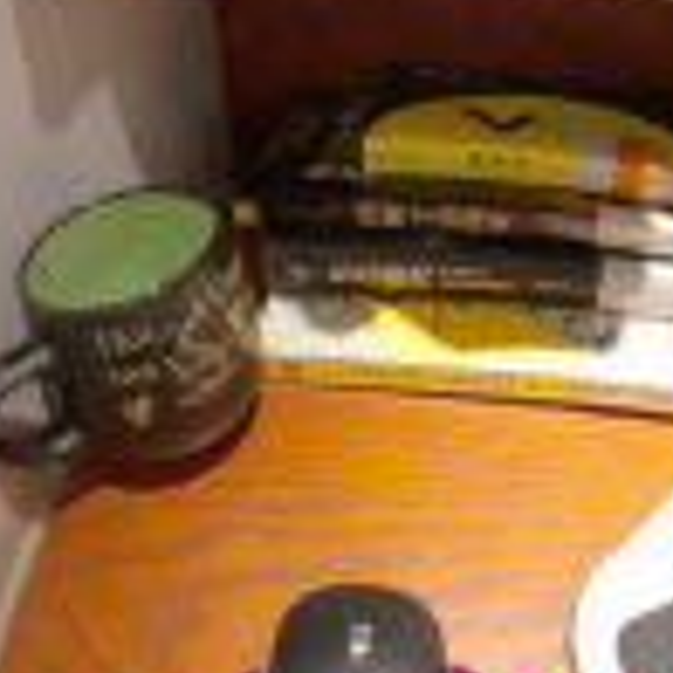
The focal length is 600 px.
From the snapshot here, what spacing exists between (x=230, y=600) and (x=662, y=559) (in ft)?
0.57

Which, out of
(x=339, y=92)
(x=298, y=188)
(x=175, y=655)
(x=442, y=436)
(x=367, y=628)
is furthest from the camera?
(x=339, y=92)

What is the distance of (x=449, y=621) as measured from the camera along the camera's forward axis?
199 mm

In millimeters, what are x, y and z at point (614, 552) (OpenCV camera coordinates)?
(113, 83, 213)

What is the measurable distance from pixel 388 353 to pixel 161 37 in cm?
23.2

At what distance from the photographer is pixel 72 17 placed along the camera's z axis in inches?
8.93

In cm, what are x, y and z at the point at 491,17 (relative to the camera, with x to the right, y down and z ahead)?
(10.0, -22.0, 35.3)

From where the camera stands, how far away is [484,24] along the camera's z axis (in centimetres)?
35.8

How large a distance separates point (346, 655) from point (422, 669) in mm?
19

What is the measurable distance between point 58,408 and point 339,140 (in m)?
0.21

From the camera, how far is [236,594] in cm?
21.1

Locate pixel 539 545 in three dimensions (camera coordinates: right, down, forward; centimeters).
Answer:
(8.1, 8.1, 21.8)

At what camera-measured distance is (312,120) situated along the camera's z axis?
0.35 metres

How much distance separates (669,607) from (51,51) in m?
0.34

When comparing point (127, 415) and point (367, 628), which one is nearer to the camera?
point (367, 628)

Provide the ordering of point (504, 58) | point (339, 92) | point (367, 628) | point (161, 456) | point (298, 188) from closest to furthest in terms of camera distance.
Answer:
point (367, 628) < point (161, 456) < point (298, 188) < point (504, 58) < point (339, 92)

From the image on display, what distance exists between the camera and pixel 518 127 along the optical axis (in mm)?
291

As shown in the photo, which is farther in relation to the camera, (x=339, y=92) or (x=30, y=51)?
(x=339, y=92)

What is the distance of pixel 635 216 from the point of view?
0.26m

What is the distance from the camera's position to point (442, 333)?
275 mm

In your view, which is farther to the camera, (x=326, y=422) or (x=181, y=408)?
(x=326, y=422)

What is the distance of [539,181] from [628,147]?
0.06 m

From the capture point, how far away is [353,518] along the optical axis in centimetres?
23.3
